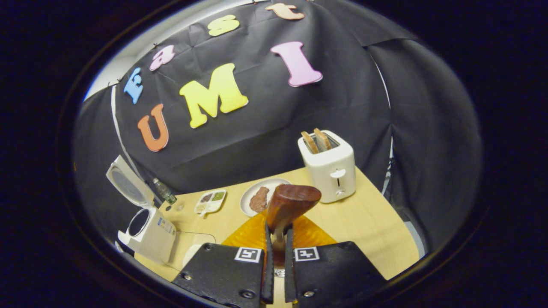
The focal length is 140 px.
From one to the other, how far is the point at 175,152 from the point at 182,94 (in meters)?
0.399

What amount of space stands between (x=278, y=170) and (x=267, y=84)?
0.515 meters

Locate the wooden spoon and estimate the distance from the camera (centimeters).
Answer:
[287,205], 8.1 centimeters

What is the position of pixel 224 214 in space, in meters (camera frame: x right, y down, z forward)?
(-0.197, 0.252, 0.459)

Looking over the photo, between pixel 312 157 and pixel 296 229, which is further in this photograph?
pixel 312 157

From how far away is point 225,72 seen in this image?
1.810ft

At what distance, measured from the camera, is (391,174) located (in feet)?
2.316

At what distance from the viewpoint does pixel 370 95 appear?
20.54 inches

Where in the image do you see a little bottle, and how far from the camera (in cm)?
[165, 191], 49.6 cm

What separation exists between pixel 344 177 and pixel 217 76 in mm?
763

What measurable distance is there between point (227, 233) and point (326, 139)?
0.448m

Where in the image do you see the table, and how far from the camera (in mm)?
(367, 222), 244 mm

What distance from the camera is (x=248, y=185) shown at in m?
0.607

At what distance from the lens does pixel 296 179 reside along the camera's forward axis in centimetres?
53.6

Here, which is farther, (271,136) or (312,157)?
(271,136)

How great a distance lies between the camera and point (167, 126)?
2.043 ft

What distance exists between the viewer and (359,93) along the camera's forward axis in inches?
20.91

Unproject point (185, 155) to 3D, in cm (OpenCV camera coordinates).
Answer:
(-53.9, -0.6, 69.2)

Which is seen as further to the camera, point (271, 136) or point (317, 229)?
point (271, 136)

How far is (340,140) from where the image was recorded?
0.346 m
